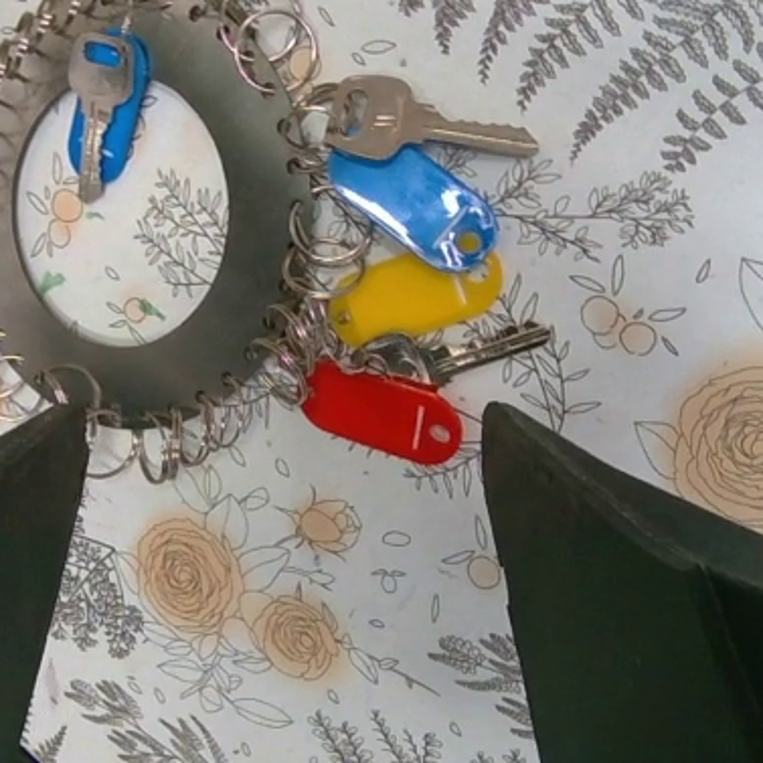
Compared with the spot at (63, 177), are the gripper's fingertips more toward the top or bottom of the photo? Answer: Bottom
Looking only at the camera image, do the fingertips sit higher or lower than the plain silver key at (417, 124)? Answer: Lower
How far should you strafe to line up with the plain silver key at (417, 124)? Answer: Right: 0.034 m
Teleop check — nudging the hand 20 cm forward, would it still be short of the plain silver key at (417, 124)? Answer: No
